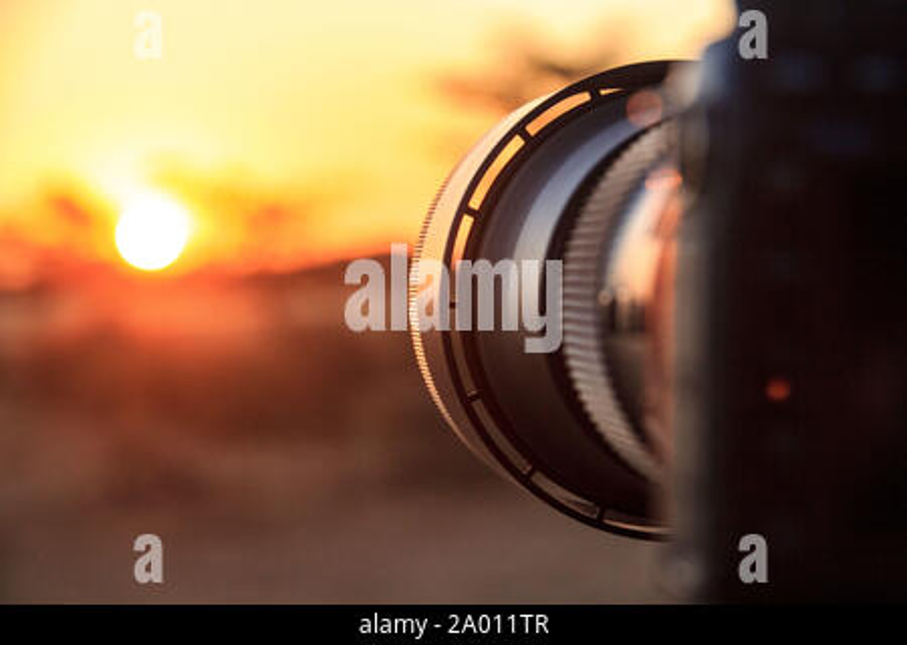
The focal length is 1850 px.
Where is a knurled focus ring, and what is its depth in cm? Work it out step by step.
Location: (589, 287)
Opposite edges: (609, 444), (637, 138)
Apparent span = √((637 − 609)² + (444 − 138)²) = 307 px
Actual span ≈ 5.3 cm
Depth = focal length × actual span ÷ apparent span = 1850 × 5.3 ÷ 307 = 31.9 cm
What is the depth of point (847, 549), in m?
0.221
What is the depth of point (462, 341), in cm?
34.7
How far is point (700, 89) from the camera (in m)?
0.228
